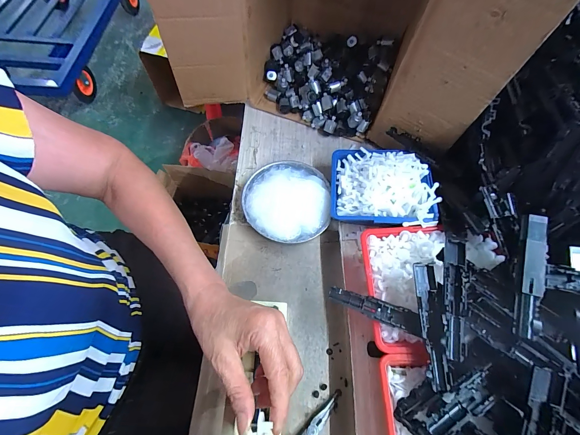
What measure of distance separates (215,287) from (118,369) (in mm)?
180

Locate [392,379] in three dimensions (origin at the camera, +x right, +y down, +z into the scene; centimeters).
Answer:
(10.9, 17.4, 28.5)

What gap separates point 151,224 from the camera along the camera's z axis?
0.288 metres

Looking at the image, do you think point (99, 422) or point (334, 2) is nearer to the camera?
point (99, 422)

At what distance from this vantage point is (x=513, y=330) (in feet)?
0.813

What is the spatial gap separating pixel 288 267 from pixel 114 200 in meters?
0.234

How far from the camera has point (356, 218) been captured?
361 mm

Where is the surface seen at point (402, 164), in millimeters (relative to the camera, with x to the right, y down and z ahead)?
(155, -74, 368)

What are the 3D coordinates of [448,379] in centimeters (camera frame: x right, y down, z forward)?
(15.4, 15.8, 25.9)

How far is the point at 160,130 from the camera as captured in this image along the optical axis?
1.354 m

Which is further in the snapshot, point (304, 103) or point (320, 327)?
point (304, 103)

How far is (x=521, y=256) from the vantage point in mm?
264

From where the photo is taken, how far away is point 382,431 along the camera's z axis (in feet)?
0.973

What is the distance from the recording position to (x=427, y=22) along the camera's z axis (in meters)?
0.303

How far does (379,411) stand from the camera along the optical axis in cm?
30.6

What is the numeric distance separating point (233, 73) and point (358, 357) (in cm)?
46.7

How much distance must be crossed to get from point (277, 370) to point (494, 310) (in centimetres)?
22.2

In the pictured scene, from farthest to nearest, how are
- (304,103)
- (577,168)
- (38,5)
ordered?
(38,5), (304,103), (577,168)

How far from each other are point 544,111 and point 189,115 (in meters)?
1.428

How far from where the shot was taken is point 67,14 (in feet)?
5.914

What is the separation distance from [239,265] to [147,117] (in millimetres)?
1364

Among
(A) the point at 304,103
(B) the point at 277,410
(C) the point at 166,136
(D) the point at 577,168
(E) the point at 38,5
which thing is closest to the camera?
(B) the point at 277,410

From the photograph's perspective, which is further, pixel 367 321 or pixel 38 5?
pixel 38 5
